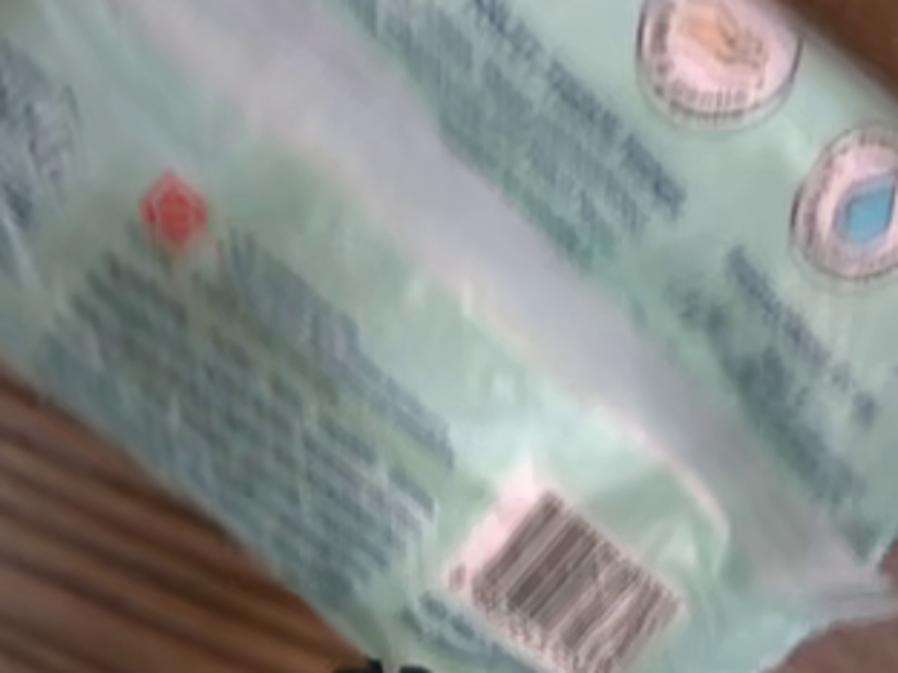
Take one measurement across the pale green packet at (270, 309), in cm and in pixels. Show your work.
Real span ≈ 5.2 cm
Opposite edges: (133, 447), (438, 142)
Span in the image = sqrt((438 - 133)^2 + (447 - 142)^2) = 431 px
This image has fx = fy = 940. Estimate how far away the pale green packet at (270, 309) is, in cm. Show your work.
Distance from the camera = focal length * real span / span in the image = 940 * 5.2 / 431 = 11.3 cm
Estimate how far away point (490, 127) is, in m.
0.102
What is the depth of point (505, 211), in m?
0.104
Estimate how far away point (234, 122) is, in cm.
10.2
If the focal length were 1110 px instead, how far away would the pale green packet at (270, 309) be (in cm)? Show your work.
Distance from the camera = focal length * real span / span in the image = 1110 * 5.2 / 431 = 13.4 cm
